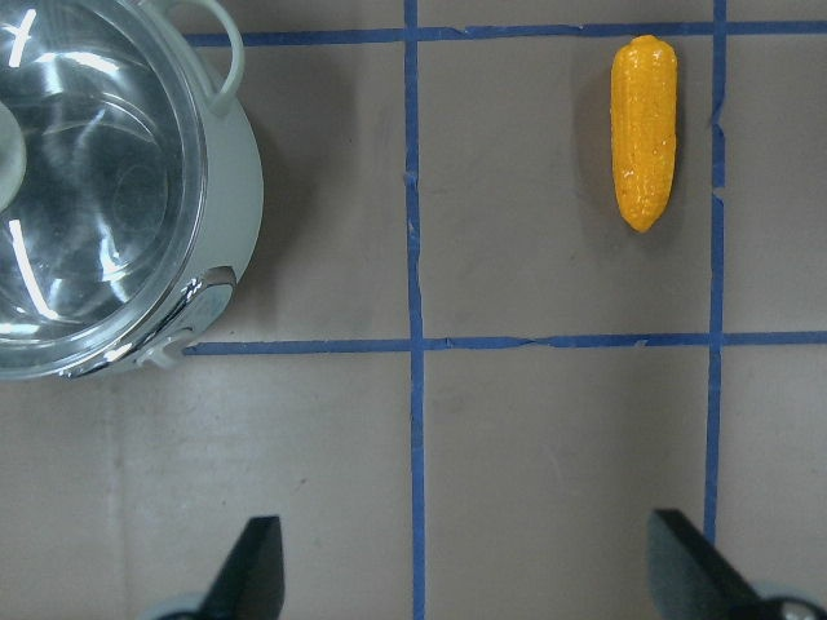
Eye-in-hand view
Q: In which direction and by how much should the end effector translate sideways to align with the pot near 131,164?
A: 20.6 cm left
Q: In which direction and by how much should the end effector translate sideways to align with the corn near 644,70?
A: 14.6 cm right
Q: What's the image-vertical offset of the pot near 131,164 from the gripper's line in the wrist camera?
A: 12.8 cm up
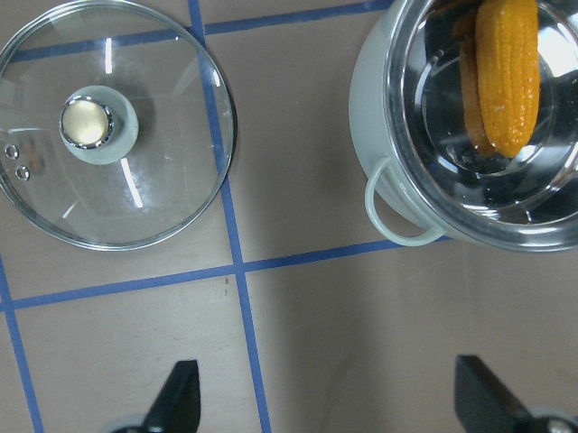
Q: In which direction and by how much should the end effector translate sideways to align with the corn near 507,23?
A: 15.7 cm right
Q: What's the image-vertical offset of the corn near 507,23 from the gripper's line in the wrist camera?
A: 19.2 cm up
